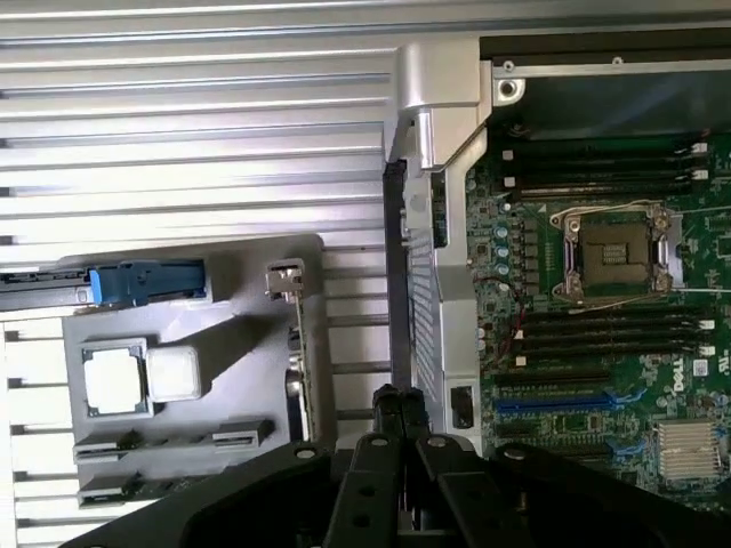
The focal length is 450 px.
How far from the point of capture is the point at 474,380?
20.4 cm

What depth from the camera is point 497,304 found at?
354mm

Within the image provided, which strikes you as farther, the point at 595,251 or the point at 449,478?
the point at 595,251

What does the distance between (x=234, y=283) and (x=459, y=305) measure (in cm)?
21.9

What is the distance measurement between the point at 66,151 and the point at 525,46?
363 millimetres

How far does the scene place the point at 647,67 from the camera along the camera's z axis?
8.03 inches

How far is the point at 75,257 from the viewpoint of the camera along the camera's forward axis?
1.213 ft

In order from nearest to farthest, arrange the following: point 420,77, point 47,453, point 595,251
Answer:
point 420,77
point 595,251
point 47,453

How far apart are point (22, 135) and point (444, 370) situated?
397 mm

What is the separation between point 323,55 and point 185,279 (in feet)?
0.696

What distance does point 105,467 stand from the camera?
367mm

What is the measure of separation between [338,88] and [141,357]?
269 millimetres

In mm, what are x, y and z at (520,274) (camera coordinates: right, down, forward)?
(122, -4, 353)

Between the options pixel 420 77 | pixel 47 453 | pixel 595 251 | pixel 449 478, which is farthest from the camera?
pixel 47 453

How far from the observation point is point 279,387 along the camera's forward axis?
366 mm

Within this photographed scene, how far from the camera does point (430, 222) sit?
0.718 ft

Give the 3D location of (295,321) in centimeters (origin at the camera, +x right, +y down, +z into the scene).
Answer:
(-5.6, 3.4, 36.3)

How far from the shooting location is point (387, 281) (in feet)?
1.181

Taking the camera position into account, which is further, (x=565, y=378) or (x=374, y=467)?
(x=565, y=378)

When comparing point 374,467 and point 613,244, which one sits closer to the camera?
point 374,467

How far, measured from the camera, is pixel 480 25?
1.179ft

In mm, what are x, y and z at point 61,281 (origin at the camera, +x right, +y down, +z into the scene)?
(-148, 1, 217)

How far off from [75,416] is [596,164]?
46.7 centimetres
